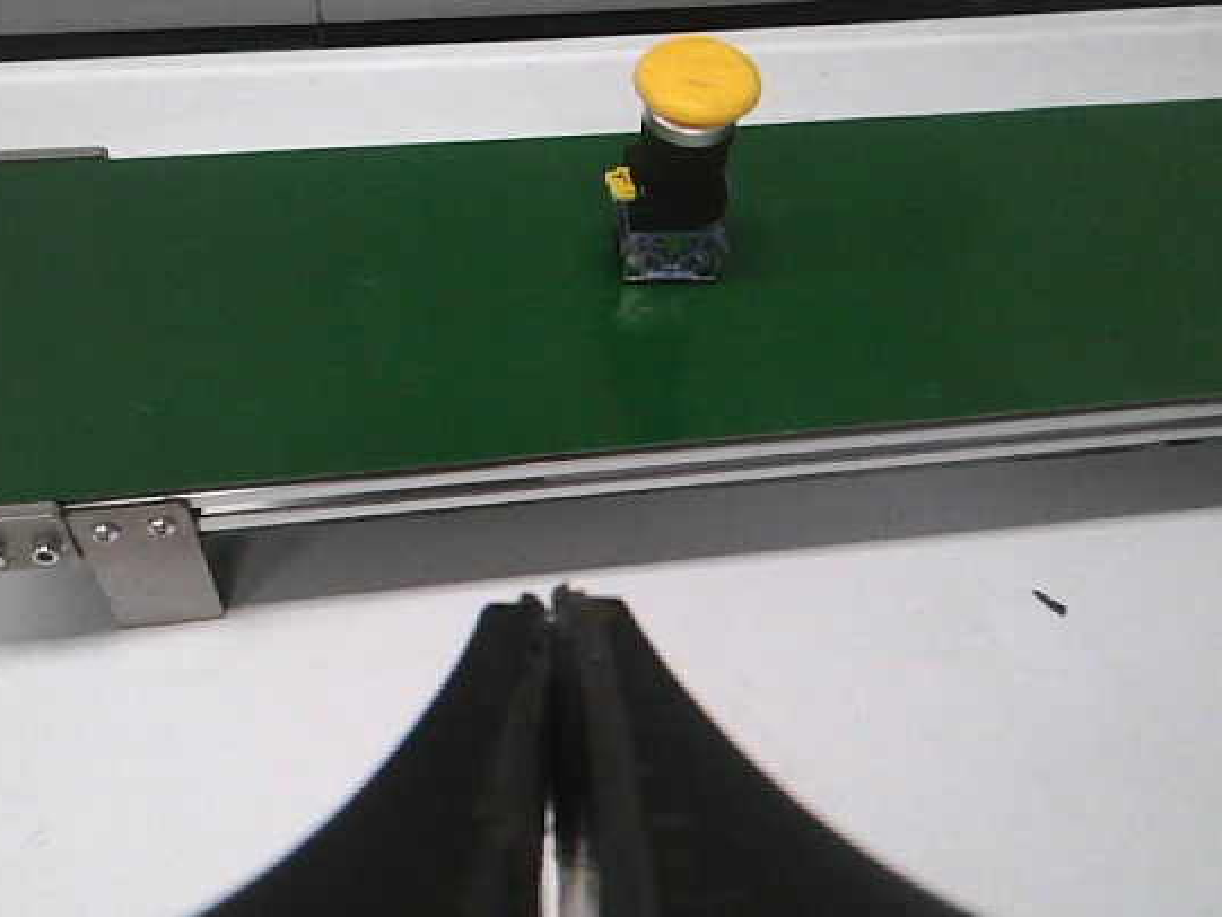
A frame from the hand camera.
Operator: What's the z-distance of the yellow button from the camera? Report lengths in millimeters.
Robot: 332 mm
Operator: What's the z-distance of the small metal bracket @ (145, 559) from the camera? Report lengths in millimeters.
Robot: 337 mm
Operator: What's the z-distance of the green conveyor belt from the camera? Report lengths in millimeters.
Robot: 360 mm
